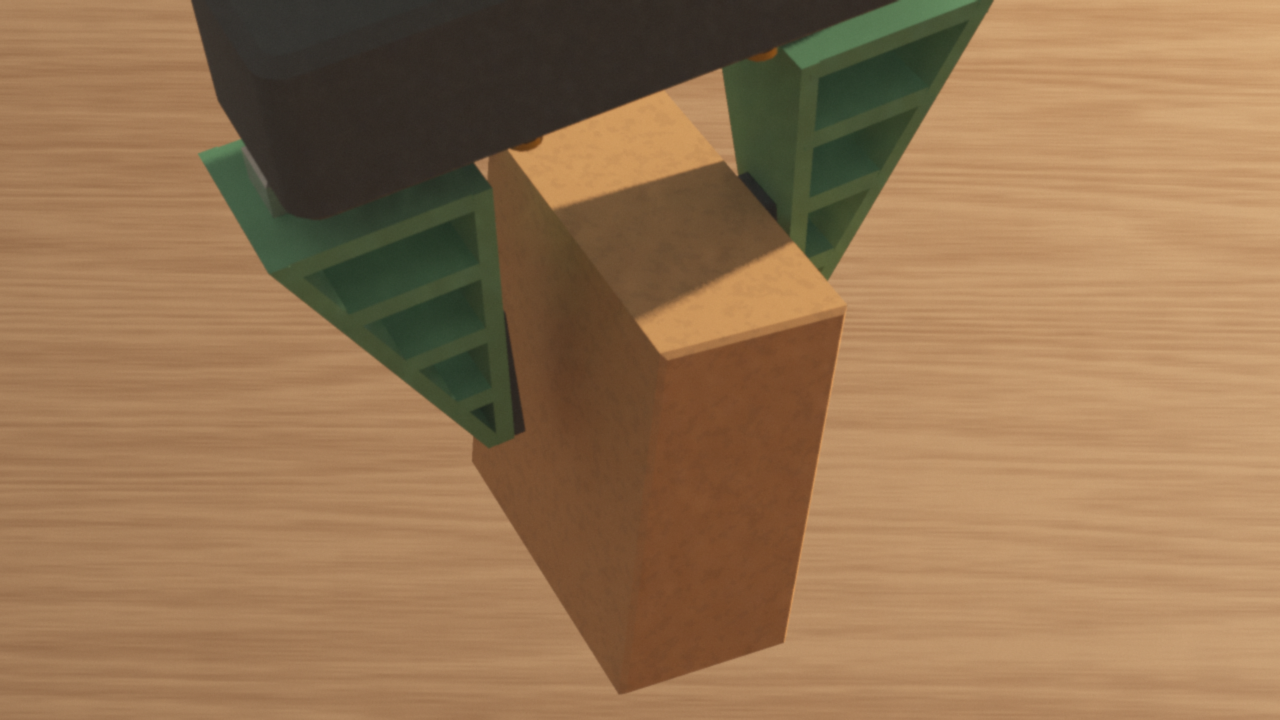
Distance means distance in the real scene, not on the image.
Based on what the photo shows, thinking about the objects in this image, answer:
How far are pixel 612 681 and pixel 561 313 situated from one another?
0.058 meters

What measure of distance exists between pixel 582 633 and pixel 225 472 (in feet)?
0.662

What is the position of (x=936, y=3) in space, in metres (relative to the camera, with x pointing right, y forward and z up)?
(0.040, 0.318, 0.048)

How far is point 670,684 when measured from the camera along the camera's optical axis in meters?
0.508

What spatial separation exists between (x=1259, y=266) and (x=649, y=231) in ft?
0.974

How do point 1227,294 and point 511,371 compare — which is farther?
point 1227,294

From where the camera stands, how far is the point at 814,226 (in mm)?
350

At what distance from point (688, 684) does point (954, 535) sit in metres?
0.073

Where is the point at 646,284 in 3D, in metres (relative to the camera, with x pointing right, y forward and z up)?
(0.001, 0.321, 0.010)

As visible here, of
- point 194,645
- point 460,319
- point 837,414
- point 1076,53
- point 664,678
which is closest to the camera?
point 460,319

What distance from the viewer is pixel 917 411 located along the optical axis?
1.823 ft

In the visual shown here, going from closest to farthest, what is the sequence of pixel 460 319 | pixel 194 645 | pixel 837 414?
pixel 460 319, pixel 194 645, pixel 837 414

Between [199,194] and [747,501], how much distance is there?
297 mm

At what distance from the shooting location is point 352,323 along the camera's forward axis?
0.305m

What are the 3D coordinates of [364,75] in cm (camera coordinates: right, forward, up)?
(-3.2, 27.4, 3.3)

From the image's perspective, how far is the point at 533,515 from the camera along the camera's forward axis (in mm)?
369

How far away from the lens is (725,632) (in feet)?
1.165

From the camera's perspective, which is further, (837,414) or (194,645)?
(837,414)

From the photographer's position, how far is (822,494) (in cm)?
54.0

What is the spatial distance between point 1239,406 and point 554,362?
26.2 centimetres

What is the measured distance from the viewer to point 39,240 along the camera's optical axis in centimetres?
58.8

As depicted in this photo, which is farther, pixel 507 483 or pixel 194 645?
pixel 194 645

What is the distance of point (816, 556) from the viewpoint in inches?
20.85
